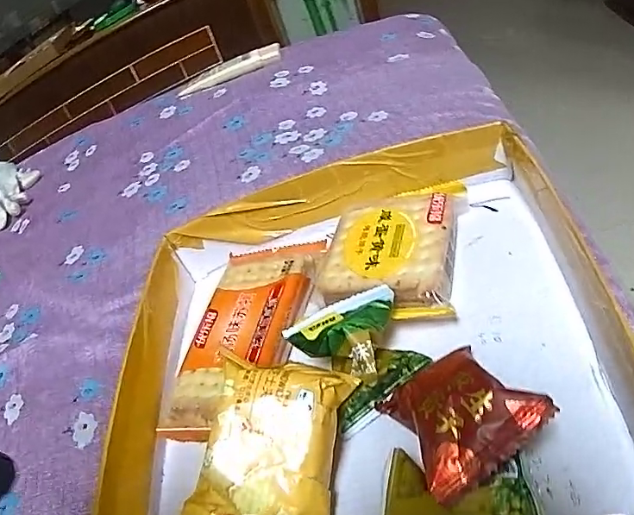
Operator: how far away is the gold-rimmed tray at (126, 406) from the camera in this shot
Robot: about 0.256 m
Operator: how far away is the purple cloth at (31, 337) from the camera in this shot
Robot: about 0.407 m
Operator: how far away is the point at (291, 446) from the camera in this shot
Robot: about 0.197 m
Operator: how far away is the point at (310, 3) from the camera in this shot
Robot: about 1.327 m
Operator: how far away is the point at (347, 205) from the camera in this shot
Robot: about 0.337 m
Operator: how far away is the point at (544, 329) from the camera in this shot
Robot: about 0.228 m
